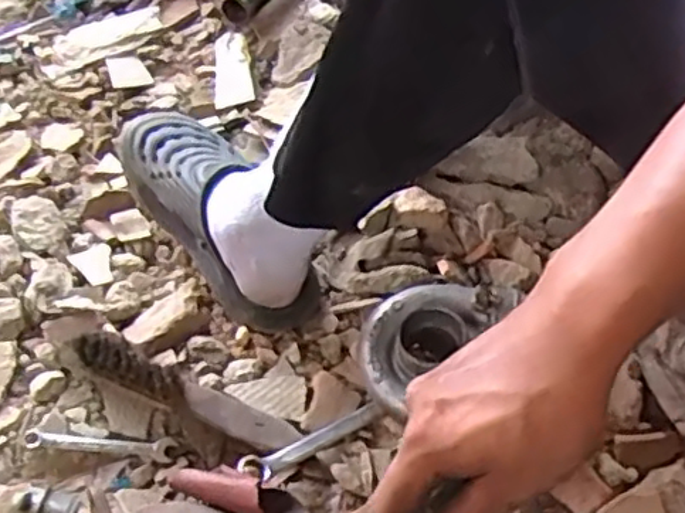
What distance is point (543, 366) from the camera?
0.346 meters

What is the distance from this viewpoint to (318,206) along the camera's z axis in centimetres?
63.8

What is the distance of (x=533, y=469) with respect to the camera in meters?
0.353

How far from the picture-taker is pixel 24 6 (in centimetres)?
106.9

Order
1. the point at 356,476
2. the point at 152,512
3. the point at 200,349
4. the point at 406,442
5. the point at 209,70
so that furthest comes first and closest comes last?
the point at 209,70, the point at 200,349, the point at 356,476, the point at 152,512, the point at 406,442

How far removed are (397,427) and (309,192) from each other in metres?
0.231

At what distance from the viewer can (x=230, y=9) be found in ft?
3.408

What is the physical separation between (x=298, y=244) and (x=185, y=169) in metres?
0.153

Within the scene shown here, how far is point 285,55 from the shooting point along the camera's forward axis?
0.998 metres

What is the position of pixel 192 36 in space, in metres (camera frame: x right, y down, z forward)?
(-0.192, -0.282, 1.048)

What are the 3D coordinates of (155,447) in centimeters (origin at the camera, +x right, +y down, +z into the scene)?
(-16.0, 16.3, 69.8)

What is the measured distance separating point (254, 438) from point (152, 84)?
1.630ft

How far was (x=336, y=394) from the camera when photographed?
0.725 metres

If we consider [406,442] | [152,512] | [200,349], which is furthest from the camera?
[200,349]

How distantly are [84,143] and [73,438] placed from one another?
14.50 inches

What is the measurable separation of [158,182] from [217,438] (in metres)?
0.254

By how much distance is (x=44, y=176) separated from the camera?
0.875 meters

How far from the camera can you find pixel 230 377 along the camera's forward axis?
73.7cm

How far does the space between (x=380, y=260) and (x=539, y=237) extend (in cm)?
16.9

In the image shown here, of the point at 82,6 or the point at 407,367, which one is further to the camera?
the point at 82,6

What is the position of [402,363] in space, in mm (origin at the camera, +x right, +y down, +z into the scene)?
(51, 91, 700)

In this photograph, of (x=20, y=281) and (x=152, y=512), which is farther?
(x=20, y=281)

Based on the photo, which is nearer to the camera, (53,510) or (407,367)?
(53,510)
